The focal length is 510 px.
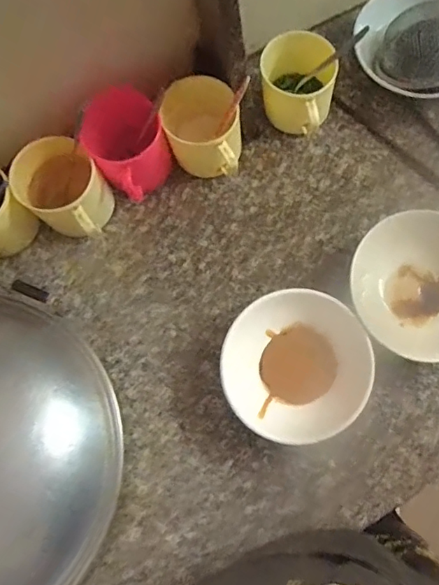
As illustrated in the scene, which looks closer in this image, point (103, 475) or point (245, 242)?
point (103, 475)

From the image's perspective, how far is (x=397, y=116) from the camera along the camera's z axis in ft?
2.340

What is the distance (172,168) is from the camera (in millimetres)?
705

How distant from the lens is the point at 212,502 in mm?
617

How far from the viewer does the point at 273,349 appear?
0.633 meters

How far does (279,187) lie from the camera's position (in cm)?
70.5

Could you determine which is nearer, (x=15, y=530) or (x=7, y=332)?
(x=15, y=530)

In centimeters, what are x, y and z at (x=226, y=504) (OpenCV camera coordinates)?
(1.1, 25.2, 61.5)

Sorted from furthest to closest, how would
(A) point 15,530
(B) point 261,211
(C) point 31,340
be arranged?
(B) point 261,211 > (C) point 31,340 > (A) point 15,530

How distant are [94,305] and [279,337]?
0.246m

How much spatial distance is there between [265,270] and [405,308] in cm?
19.0

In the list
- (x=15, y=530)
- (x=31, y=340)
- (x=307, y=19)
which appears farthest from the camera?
(x=307, y=19)

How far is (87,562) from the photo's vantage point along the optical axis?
0.591 meters

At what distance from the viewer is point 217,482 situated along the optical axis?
62.1 centimetres

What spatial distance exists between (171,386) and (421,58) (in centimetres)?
55.2

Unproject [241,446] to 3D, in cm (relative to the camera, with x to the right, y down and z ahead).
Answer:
(3.0, 18.6, 62.3)

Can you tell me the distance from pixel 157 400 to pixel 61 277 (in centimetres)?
21.4

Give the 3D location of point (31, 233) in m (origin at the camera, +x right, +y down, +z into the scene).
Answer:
(-0.247, -0.080, 0.712)

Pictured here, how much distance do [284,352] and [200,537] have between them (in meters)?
0.236

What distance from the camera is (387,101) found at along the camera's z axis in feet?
2.335

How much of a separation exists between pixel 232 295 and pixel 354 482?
0.276 meters

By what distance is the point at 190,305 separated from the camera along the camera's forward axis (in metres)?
0.674

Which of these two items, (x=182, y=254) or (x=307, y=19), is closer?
(x=182, y=254)
